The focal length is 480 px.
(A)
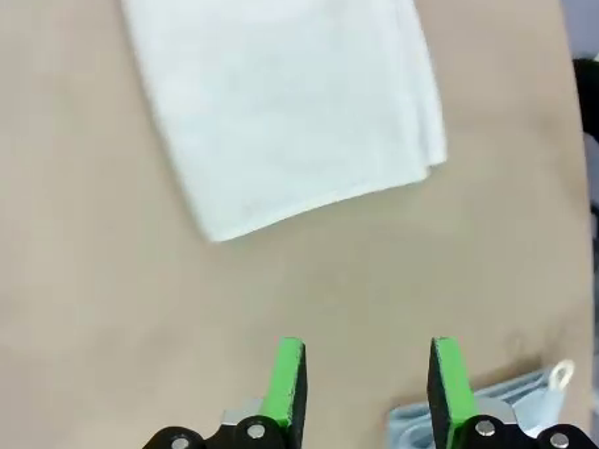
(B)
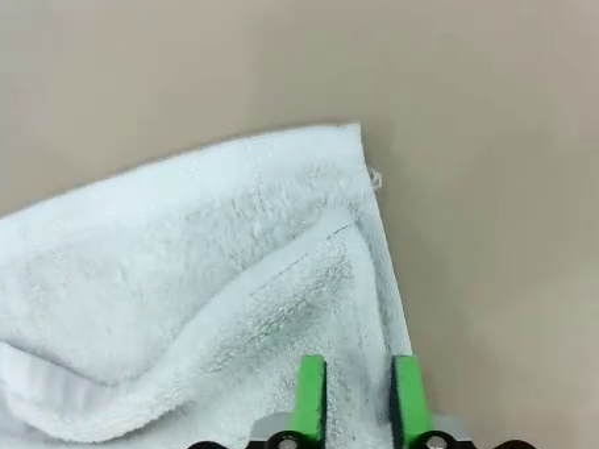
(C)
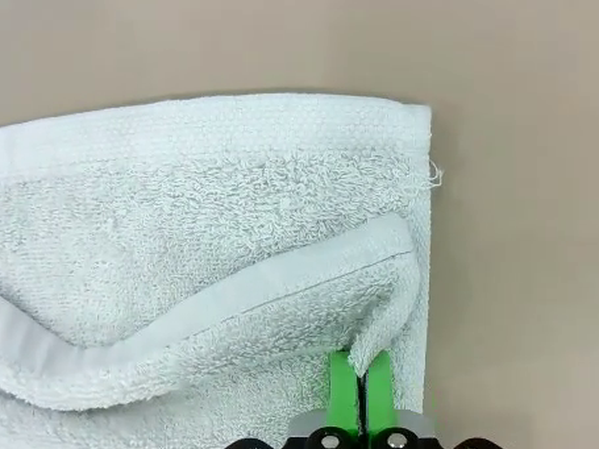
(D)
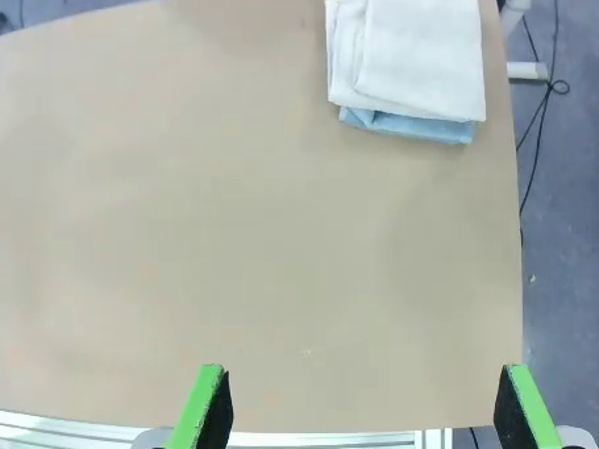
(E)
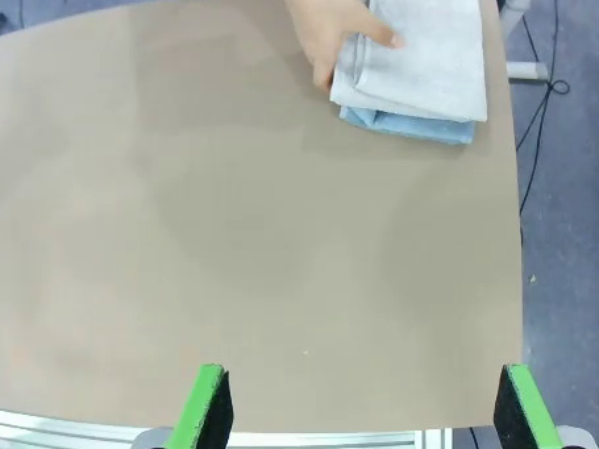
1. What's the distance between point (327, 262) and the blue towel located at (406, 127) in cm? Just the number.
19.0
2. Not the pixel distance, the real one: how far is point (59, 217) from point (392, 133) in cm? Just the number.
46.2
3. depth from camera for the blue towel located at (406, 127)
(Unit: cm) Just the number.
55.9
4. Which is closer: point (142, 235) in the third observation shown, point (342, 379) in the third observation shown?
point (342, 379) in the third observation shown
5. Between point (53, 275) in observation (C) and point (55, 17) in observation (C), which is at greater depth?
point (53, 275) in observation (C)
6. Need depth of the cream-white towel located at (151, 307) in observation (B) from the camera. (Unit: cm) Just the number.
17.7
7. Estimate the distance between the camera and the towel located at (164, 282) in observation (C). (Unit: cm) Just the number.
15.1
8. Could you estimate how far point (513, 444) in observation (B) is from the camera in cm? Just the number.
8.9
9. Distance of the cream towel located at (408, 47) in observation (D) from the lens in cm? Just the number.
55.2
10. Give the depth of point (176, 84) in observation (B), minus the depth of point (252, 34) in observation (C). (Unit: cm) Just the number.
3.2
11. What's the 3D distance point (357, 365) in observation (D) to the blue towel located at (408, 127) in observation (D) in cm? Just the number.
29.5
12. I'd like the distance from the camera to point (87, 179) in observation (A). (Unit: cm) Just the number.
30.0
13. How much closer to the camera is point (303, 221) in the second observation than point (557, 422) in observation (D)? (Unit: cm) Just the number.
116.9
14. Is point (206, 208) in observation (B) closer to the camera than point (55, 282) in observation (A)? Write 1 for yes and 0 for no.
1
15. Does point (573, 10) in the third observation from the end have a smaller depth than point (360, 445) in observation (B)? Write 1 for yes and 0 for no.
1
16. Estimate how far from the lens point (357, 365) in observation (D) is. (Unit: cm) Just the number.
55.7
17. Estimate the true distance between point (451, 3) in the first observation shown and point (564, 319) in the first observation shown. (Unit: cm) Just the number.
28.3
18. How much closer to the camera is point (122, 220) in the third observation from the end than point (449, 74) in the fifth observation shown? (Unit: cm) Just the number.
38.9
